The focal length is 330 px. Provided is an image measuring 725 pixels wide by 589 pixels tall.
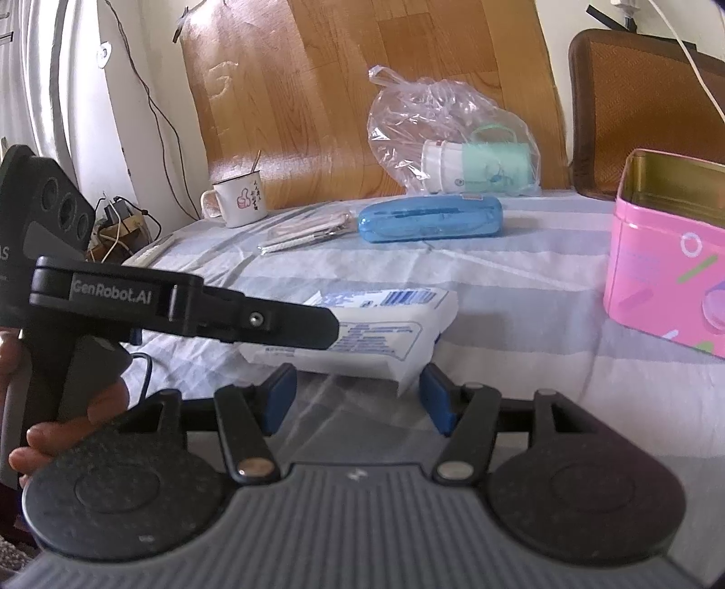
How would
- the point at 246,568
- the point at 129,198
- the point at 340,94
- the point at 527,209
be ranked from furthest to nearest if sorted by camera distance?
the point at 129,198 > the point at 340,94 > the point at 527,209 > the point at 246,568

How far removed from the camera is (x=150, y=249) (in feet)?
1.662

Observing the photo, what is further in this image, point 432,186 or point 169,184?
point 169,184

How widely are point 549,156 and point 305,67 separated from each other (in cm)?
45.1

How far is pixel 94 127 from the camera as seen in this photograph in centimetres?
63.9

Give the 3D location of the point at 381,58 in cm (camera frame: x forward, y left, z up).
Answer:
(46.0, -4.4, 38.3)

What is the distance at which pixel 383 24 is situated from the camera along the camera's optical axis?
1.386ft

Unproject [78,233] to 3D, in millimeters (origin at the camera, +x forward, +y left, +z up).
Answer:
(155, 172, 36)

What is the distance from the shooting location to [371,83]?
494 mm

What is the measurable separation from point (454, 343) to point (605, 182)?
450mm

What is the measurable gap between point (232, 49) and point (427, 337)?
72.2 centimetres

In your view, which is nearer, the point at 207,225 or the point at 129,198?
the point at 207,225

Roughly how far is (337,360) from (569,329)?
12.8cm

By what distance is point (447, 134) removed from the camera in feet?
1.412

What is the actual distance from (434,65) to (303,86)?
0.805 ft

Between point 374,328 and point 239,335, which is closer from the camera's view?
point 239,335

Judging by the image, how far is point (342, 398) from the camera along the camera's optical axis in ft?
0.524

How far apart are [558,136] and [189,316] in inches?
21.70

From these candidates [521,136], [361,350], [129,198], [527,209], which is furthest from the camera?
[129,198]

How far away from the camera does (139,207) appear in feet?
2.321

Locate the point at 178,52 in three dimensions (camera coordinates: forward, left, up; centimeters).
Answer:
(58.8, 43.1, 58.3)

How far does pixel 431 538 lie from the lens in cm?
3.8

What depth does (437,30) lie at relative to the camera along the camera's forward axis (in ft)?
1.316
